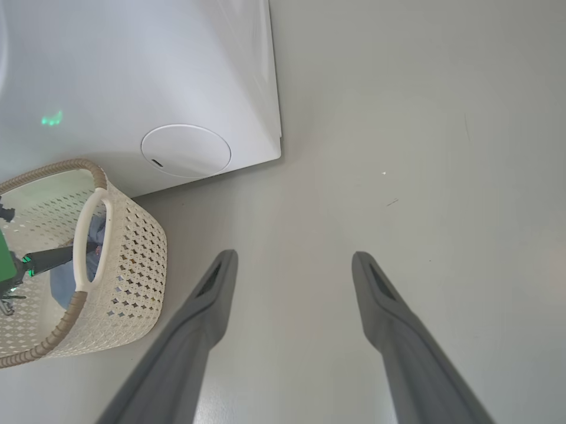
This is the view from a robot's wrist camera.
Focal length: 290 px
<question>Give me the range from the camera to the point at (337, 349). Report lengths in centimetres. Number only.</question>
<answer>29.5</answer>
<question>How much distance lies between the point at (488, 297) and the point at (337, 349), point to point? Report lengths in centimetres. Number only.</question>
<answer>15.5</answer>
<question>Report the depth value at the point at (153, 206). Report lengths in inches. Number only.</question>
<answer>17.6</answer>
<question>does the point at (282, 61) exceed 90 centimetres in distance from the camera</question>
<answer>No.</answer>
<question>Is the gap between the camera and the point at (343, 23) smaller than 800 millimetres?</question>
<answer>Yes.</answer>
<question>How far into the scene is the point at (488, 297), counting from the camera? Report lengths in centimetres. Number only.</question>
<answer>27.0</answer>
